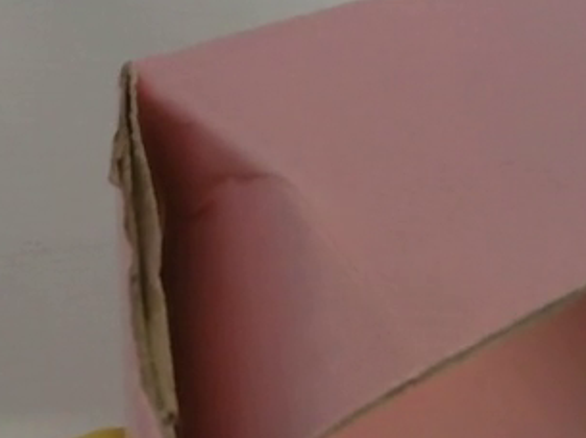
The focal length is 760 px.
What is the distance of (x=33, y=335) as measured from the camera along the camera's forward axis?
0.216 meters

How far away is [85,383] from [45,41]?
12.5 centimetres

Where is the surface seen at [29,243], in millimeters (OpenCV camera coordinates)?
(-82, 8, 228)

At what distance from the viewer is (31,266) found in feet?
0.738

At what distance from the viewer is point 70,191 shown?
242 millimetres

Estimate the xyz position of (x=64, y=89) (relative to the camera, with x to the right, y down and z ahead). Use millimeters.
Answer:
(-81, -46, 257)

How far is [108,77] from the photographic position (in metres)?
0.268

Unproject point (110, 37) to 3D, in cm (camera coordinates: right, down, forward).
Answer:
(-6.9, -6.9, 27.6)

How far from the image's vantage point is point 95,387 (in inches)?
8.63

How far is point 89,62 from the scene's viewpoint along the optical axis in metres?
0.267

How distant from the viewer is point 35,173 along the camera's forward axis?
0.781 ft

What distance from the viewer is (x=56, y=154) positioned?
24.5 centimetres

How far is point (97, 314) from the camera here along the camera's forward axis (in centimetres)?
22.8
